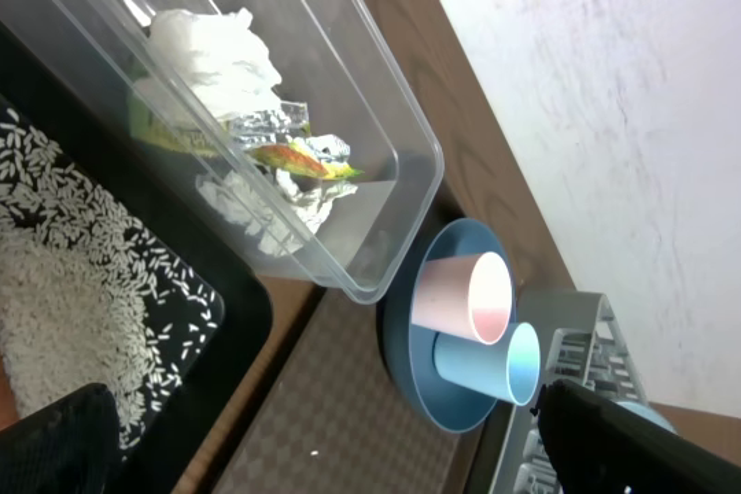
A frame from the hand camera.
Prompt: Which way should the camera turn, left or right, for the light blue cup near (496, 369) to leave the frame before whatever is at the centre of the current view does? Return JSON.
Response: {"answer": "left"}

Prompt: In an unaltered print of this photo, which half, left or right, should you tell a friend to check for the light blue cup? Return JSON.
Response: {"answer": "right"}

